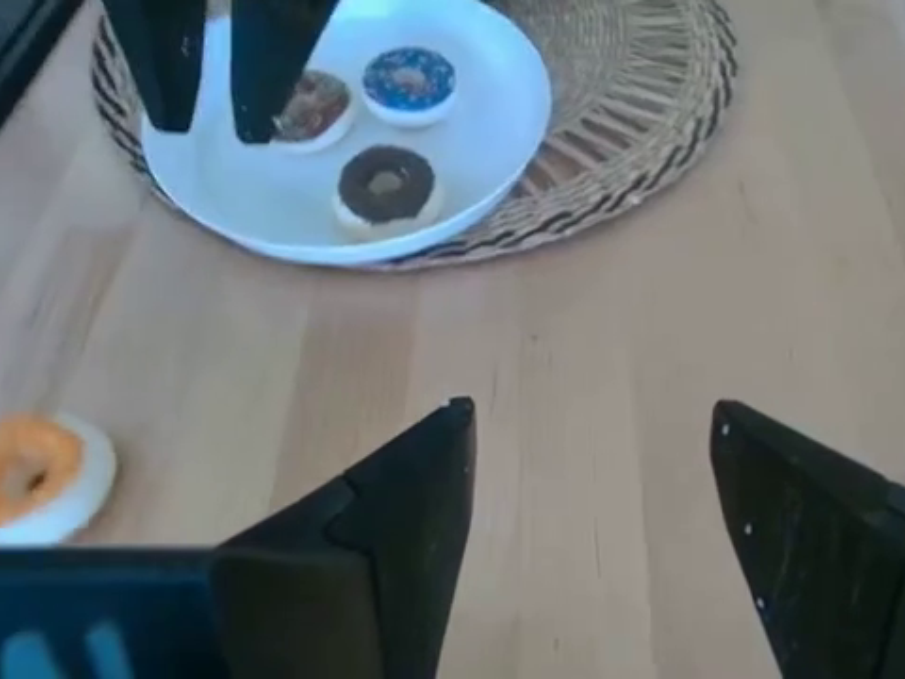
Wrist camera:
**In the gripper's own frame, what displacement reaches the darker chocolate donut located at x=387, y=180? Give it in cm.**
Move 8.0 cm to the left, 2.5 cm up and 18.9 cm forward.

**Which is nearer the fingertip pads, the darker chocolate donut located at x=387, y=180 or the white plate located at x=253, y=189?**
The darker chocolate donut is nearer.

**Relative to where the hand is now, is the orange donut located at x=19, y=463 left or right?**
It's left for the orange donut located at x=19, y=463.

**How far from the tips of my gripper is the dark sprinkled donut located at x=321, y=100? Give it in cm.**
It's 26.8 cm.

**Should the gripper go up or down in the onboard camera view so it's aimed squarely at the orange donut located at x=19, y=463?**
Down, in its own frame.

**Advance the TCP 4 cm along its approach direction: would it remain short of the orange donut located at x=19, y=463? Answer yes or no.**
Yes

